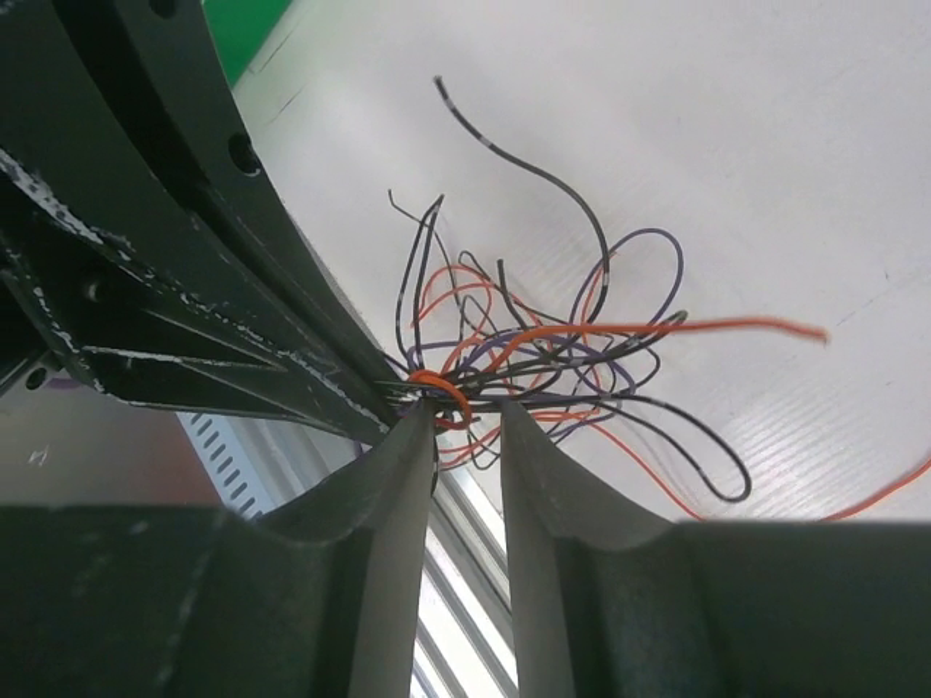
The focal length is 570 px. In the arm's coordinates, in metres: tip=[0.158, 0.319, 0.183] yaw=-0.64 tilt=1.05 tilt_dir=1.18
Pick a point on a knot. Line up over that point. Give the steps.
Knot: pixel (425, 377)
Going straight down, the gripper lands at: (589, 422)
Gap right in the image ≈ -0.012 m
Gap up in the image ≈ 0.013 m
Image right, in the arm's axes = (cos(yaw), sin(yaw)) = (cos(-0.64), sin(-0.64)) = (0.802, -0.597)
Image up, in the arm's axes = (-sin(yaw), cos(yaw)) = (0.597, 0.802)
Move = gap right · image right + gap up · image up = -0.012 · (0.802, -0.597) + 0.013 · (0.597, 0.802) = (-0.002, 0.018) m
Target = tip + move = (0.158, 0.319) + (-0.002, 0.018) = (0.156, 0.337) m
Distance to move = √((-0.002)² + 0.018²) = 0.018 m
Lined up already (within 0.02 m)? 0.018 < 0.02, so yes
